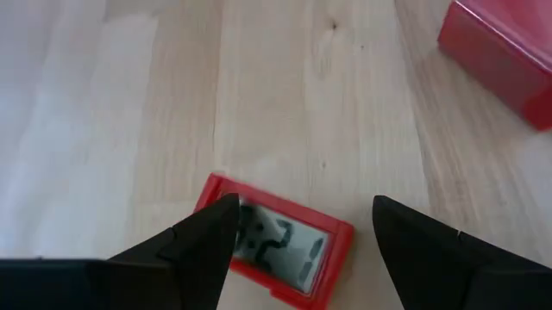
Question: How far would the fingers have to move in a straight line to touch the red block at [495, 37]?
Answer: Estimated at 9.2 cm.

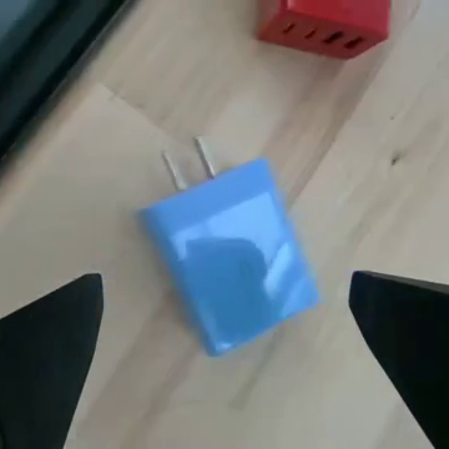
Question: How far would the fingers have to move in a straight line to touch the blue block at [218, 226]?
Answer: Estimated at 3.4 cm.

